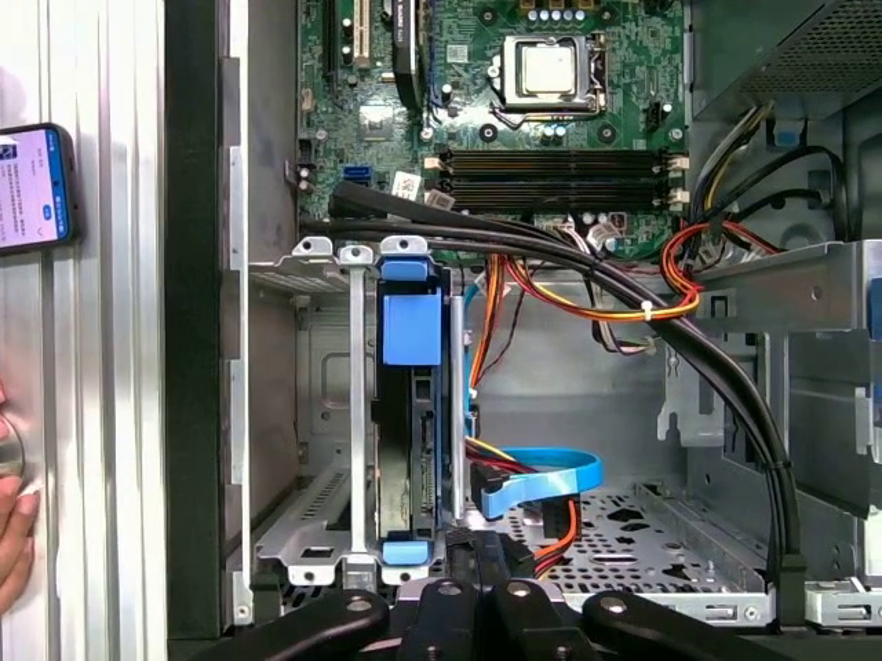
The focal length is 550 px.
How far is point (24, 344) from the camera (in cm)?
36.1
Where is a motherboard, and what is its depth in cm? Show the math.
Pixel: (538, 110)
Edge pixels: (299, 129), (685, 129)
Size in the image = 685 - 299 = 386 px
Real size: about 24.2 cm
Distance from the camera = focal length * real size / size in the image = 550 * 24.2 / 386 = 34.5 cm
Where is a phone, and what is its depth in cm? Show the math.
Pixel: (37, 210)
Edge pixels: (31, 126), (39, 248)
Size in the image = sqrt((39 - 31)^2 + (248 - 126)^2) = 122 px
Real size: about 7.8 cm
Distance from the camera = focal length * real size / size in the image = 550 * 7.8 / 122 = 35.2 cm
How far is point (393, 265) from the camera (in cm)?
19.6
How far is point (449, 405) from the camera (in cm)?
21.5
